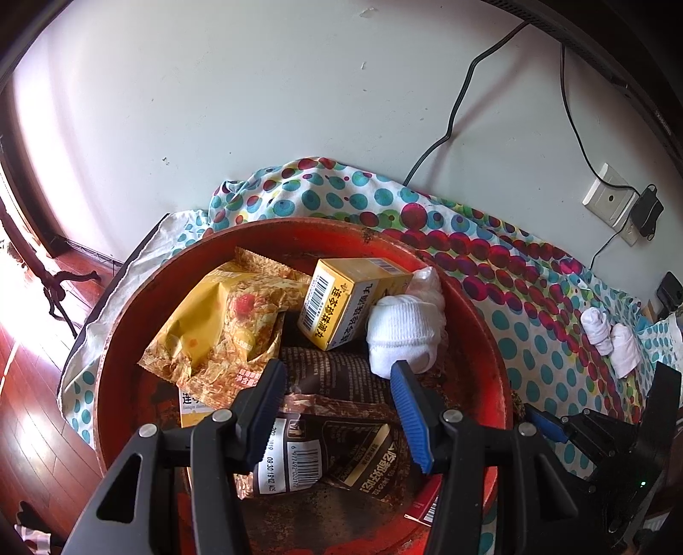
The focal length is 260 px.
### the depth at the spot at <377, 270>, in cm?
17.9

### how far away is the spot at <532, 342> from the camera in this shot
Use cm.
23.9

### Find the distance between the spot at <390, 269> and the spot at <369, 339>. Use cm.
6.1

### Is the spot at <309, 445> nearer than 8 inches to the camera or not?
Yes

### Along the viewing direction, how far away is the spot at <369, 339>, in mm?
161

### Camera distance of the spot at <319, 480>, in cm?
13.3

